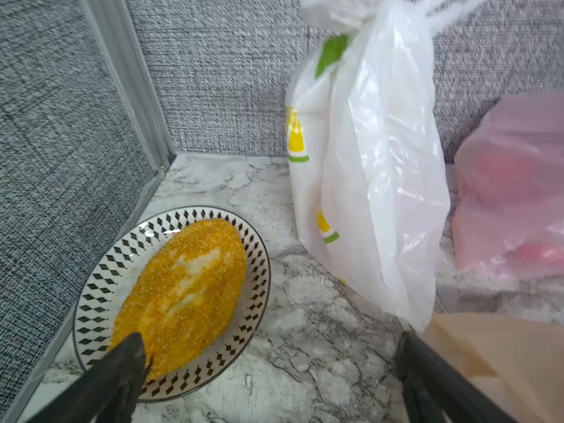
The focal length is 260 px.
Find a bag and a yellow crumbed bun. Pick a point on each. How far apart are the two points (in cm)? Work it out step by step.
Bag: pixel (365, 153), depth ≈ 20.4 cm
Yellow crumbed bun: pixel (180, 304), depth ≈ 22.4 cm
Gap in the image plane ≈ 19.6 cm
Depth gap = 22.4 - 20.4 = 2.0 cm
Distance = √(gap in the image plane² + depth gap²) = √(19.6² + 2.0²) = 19.7 cm
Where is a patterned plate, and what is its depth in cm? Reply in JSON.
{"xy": [109, 285], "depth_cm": 29.7}
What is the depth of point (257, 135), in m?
0.49
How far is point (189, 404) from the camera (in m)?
0.24
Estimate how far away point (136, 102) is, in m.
0.45
